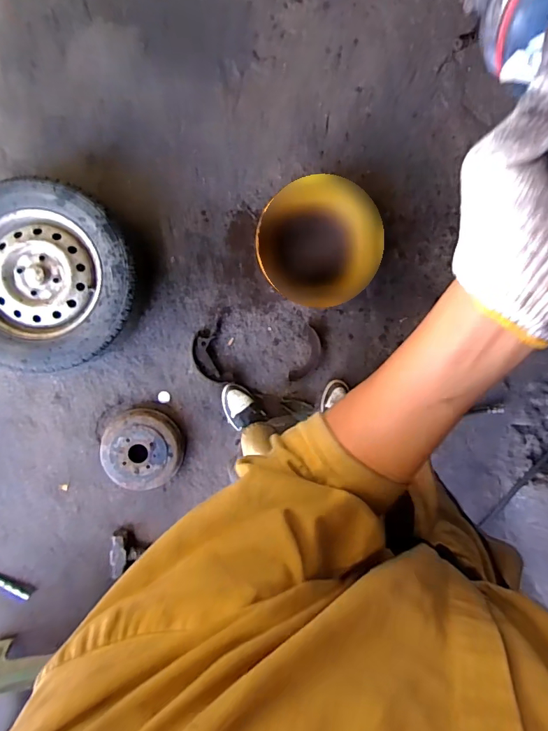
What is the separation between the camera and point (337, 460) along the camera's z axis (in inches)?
12.26

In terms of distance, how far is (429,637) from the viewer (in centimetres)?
25.3

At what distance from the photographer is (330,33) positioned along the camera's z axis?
55.79 inches

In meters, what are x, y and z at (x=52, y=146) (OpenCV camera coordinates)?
(-0.695, -0.688, 1.385)

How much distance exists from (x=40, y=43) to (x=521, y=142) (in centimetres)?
171.2

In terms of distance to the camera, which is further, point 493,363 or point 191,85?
point 191,85

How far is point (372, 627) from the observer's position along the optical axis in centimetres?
24.1

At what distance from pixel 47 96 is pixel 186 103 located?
43.6 cm

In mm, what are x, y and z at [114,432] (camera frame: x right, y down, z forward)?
(-493, 207, 1367)

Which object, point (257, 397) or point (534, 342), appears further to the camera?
point (257, 397)

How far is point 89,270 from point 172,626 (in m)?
1.246

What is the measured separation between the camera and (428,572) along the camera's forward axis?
31.2cm

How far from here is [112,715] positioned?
177 mm

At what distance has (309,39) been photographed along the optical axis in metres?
1.406

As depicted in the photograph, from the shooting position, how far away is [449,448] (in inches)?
59.50

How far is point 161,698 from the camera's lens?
0.185m

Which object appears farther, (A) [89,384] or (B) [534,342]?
(A) [89,384]

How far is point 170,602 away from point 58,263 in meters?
1.249

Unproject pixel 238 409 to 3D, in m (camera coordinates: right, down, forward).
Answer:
(-0.115, 0.140, 1.409)

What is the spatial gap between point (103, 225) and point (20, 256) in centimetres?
25.9

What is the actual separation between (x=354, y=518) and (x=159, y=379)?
1.222 m
